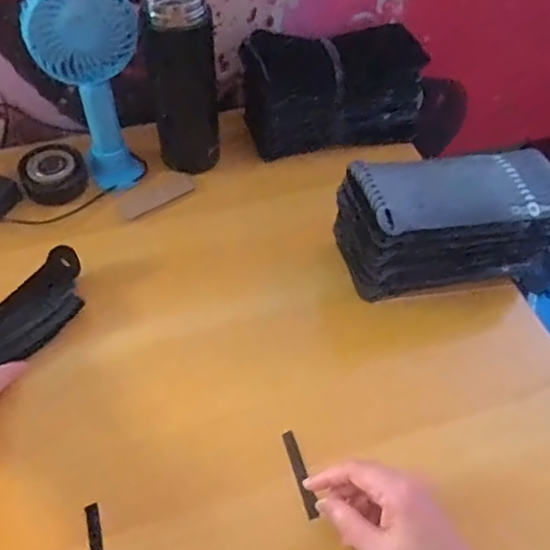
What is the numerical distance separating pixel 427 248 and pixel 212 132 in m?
0.284

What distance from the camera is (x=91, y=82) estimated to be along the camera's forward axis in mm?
596

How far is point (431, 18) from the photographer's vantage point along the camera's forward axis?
4.163 feet

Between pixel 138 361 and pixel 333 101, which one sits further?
pixel 333 101

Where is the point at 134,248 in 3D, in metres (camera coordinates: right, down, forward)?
(-0.146, -0.028, 0.597)

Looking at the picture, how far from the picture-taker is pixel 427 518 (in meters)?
0.398

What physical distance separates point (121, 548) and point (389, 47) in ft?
1.916

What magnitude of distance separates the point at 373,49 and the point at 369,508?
19.58 inches

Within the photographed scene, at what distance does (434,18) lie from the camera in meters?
1.262

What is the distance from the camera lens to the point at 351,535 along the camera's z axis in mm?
411

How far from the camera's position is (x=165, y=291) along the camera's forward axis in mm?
587

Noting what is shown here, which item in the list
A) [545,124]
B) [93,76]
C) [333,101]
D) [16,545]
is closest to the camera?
[16,545]

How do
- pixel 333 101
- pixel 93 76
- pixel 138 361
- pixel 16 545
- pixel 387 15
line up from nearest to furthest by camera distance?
pixel 16 545
pixel 138 361
pixel 93 76
pixel 333 101
pixel 387 15

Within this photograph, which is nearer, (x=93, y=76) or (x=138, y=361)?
(x=138, y=361)

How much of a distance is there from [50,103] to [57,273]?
0.258 m

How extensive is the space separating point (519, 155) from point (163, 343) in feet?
1.294

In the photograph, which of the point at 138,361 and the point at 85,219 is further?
the point at 85,219

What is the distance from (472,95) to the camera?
1.339 meters

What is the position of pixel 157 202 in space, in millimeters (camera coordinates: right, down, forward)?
(-130, -80, 639)

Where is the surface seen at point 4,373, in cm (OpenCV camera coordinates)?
(-22.5, 8.2, 47.9)

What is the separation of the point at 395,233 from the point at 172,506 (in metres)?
0.289

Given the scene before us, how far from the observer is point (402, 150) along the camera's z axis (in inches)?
27.74

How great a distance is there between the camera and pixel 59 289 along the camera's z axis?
541 millimetres
